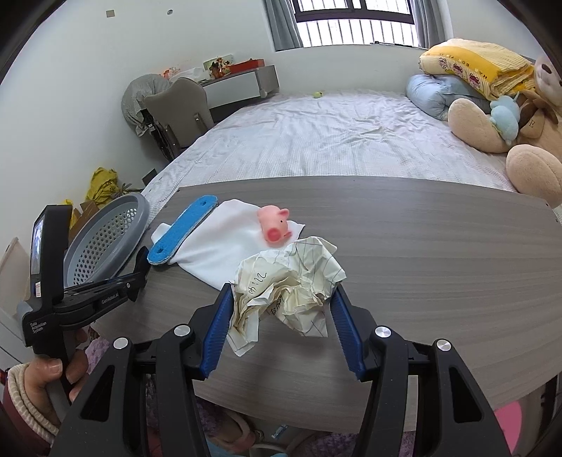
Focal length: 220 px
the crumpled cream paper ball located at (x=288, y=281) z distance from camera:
0.117 meters
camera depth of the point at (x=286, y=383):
0.140 meters
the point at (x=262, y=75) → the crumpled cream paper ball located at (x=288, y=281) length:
1.477 meters
